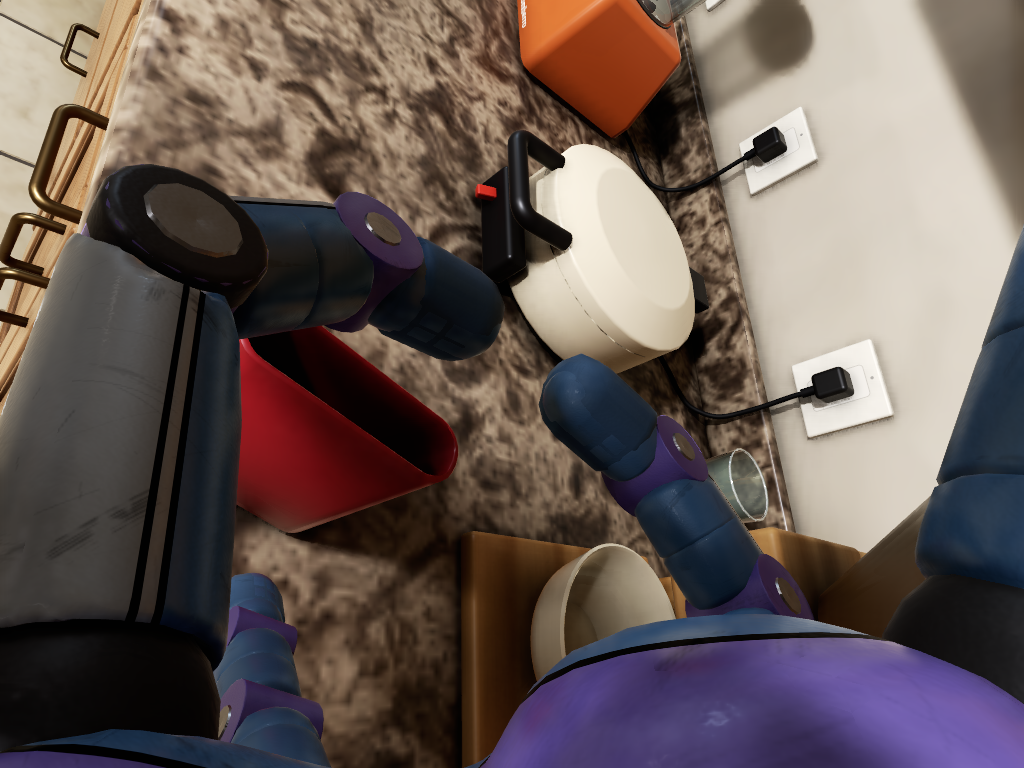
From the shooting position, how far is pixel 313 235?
4.19 inches

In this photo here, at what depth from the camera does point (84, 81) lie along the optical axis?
104.8cm

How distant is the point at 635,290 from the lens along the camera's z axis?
1.788ft

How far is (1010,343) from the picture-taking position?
0.059 metres

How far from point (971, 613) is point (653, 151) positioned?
0.952 metres

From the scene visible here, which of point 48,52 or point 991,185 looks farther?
point 48,52

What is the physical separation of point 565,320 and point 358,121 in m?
0.230

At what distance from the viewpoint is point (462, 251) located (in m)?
0.556

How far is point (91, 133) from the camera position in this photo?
74.2cm

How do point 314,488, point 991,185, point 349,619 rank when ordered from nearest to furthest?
point 314,488, point 349,619, point 991,185

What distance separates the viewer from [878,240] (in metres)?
0.688

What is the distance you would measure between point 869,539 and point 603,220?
1.297 feet

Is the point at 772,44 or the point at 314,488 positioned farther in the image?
the point at 772,44

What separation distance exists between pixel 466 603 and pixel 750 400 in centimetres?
43.6

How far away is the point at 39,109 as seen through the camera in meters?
1.249

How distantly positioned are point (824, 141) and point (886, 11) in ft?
0.521

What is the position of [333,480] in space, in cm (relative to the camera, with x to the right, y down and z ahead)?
(-8.2, 4.4, 29.9)

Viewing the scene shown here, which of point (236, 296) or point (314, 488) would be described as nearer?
point (236, 296)

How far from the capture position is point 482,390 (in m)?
0.518

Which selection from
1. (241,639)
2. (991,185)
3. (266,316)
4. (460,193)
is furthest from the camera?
(991,185)

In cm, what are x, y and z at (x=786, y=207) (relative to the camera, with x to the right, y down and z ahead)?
(32.8, -21.1, 77.9)

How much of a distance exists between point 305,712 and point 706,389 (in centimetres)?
67.4

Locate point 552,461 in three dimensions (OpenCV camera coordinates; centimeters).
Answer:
(3.4, 6.5, 55.0)
